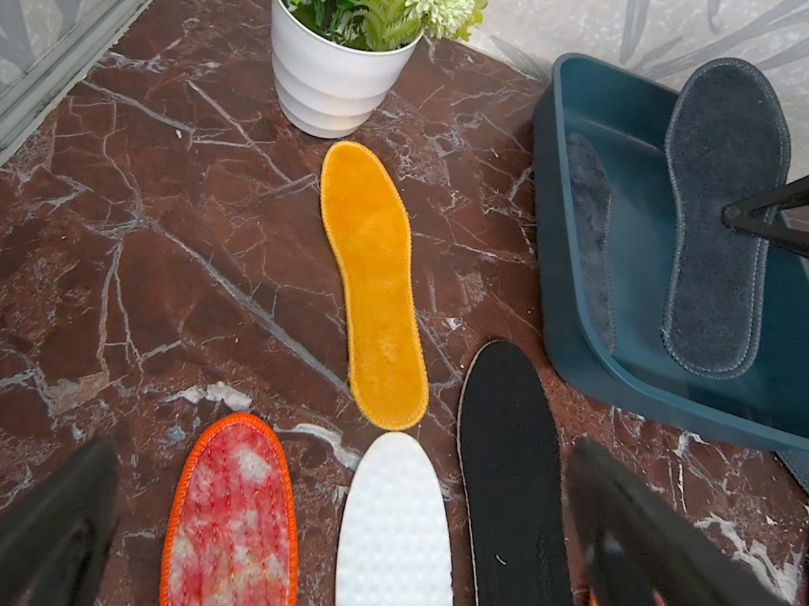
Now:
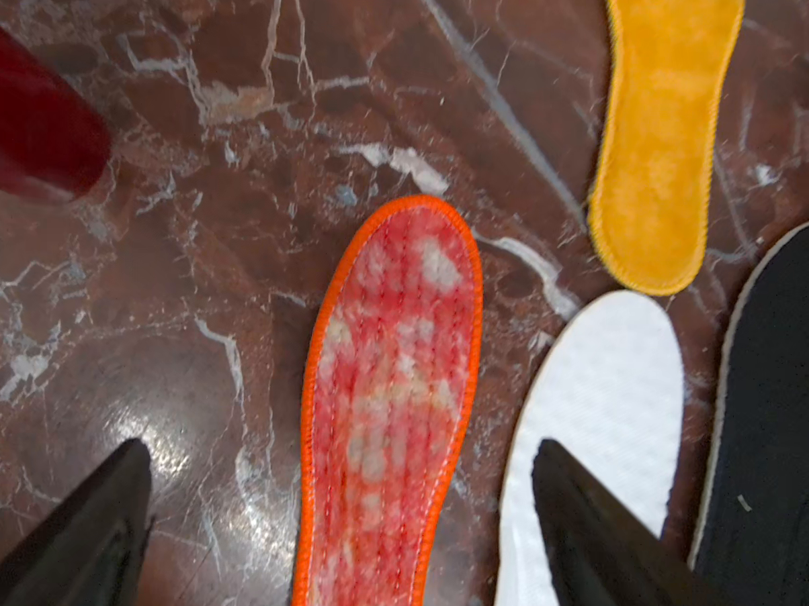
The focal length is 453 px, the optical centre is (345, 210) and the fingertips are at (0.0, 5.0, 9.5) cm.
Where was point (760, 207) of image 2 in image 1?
[456, 344]
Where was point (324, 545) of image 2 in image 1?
out of view
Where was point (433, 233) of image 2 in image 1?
[244, 441]
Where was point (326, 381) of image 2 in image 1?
[177, 595]
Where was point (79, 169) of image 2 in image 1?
out of view
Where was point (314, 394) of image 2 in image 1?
out of view
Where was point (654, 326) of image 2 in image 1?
[410, 451]
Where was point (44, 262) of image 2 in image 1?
out of view
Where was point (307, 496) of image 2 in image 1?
out of view
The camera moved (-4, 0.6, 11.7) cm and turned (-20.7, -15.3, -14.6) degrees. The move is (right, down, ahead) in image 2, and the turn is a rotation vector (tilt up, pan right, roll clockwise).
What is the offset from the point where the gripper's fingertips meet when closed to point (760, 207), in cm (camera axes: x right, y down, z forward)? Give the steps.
Same point in image 1: (456, 344)
Lens distortion: small
With the camera's turn undone = (456, 344) rotated by (20.7, 15.3, 14.6) degrees = (567, 223)
Disparity in x = 567 - 760 = -193 px
Pixels from centre = 567 - 345 = 222 px
Depth = (focal length * move right - pixels from centre * move ahead) / disparity = (453 * (-4) - 222 * 11.7) / (-193) = (-1812 - 2597.4) / (-193) = -4409.4 / (-193) = 22.8 cm
Right of the camera = (x - centre x) * depth / focal length = (760 - 345) * 22.8 / 453 = 20.9 cm
Down from the camera = (y - centre y) * depth / focal length = (207 - 210) * 22.8 / 453 = -0.2 cm
From the fingertips = (right, down, depth) - fingertips = (20.9, -0.2, 22.8) - (0.0, 5.0, 9.5) = (20.9, -5.2, 13.3) cm
Between the fingers? no
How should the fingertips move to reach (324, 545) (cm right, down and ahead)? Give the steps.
Same point in image 1: out of view, so can't triangulate
Estimated depth ≈ 17.7 cm
Right of the camera ≈ -0.8 cm
Down from the camera ≈ 12.3 cm
From the fingertips = (right, down, depth) - fingertips = (-0.8, 12.3, 17.7) - (0.0, 5.0, 9.5) = (-0.8, 7.3, 8.2) cm
Between the fingers? no
